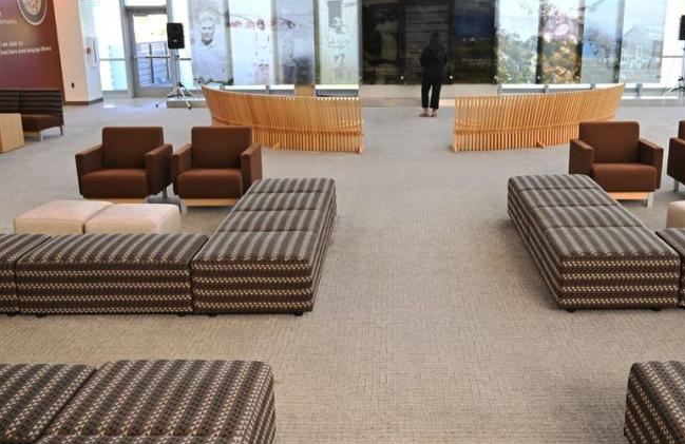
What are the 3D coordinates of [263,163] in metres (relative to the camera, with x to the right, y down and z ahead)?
(-1.10, -0.81, 9.63)

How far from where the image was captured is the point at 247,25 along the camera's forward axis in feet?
52.6

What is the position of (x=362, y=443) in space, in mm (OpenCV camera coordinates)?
(98, 1051, 3284)

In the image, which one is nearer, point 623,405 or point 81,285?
point 623,405

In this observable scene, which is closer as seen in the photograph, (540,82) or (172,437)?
(172,437)

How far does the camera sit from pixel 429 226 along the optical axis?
6608 millimetres

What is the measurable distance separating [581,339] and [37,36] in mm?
14830

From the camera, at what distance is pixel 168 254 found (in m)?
4.77

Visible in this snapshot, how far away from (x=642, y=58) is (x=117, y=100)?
1298 centimetres

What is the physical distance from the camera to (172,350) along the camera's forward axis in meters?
4.32

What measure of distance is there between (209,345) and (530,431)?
2051 millimetres

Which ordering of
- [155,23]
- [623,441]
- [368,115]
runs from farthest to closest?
[155,23]
[368,115]
[623,441]

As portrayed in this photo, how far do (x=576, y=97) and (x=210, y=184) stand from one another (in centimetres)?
615

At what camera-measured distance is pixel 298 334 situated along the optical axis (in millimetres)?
4440

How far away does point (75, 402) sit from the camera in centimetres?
289

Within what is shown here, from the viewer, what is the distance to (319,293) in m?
5.08

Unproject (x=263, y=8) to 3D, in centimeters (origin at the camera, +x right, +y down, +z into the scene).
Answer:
(-184, -498, 1596)

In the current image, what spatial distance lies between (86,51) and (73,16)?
0.81 metres

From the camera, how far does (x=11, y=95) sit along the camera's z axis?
12273 millimetres

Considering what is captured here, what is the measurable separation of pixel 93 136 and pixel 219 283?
8.55 m

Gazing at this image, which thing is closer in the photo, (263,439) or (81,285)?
(263,439)

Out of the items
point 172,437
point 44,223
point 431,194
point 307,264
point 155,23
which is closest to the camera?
point 172,437

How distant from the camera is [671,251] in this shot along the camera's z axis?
177 inches
